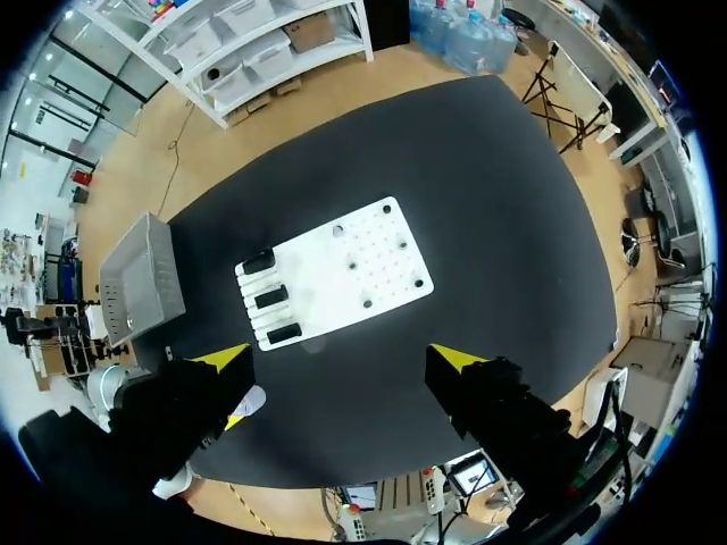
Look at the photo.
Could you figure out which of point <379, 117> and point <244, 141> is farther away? point <244, 141>
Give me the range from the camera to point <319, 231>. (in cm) 37
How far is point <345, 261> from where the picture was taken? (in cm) 36
